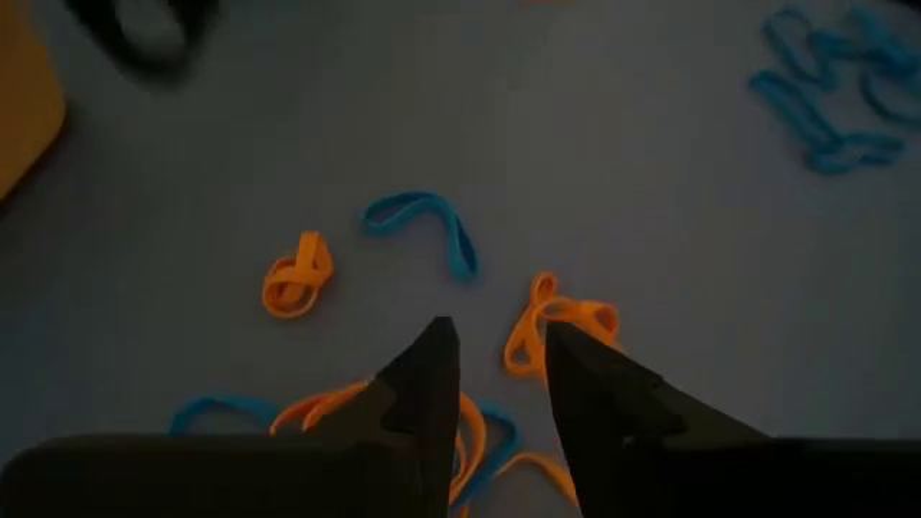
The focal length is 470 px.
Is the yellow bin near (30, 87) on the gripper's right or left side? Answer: left
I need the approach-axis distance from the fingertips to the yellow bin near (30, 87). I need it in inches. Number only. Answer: 3.4
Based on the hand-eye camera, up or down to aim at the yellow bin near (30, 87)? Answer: up
